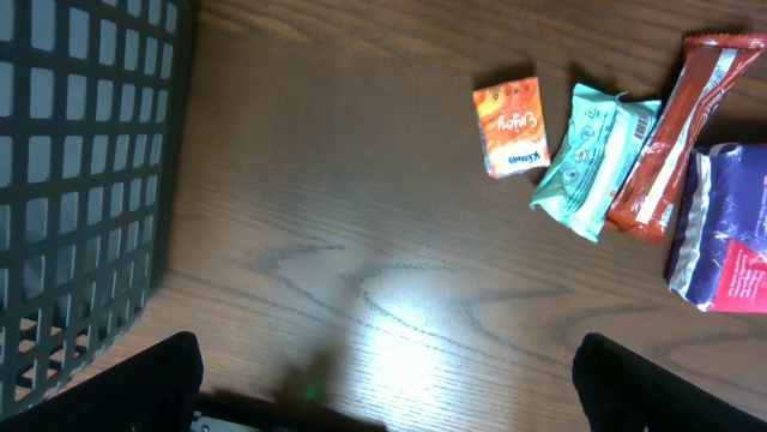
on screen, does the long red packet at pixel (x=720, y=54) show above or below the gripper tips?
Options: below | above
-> above
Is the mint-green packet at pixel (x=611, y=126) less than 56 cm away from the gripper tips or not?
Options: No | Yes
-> Yes
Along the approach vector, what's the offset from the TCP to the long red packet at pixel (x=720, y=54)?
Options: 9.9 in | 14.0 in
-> 9.9 in
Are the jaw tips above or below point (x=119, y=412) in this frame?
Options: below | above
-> above
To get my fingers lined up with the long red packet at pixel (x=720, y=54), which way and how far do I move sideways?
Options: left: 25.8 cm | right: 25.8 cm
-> right: 25.8 cm
